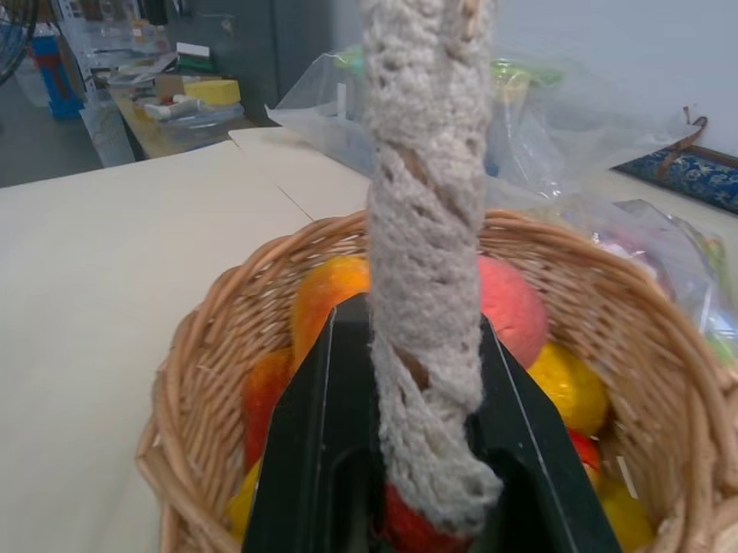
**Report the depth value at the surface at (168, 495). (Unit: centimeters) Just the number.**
11.8

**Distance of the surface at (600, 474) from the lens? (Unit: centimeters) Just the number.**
19.1

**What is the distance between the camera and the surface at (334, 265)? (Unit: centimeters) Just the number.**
20.4

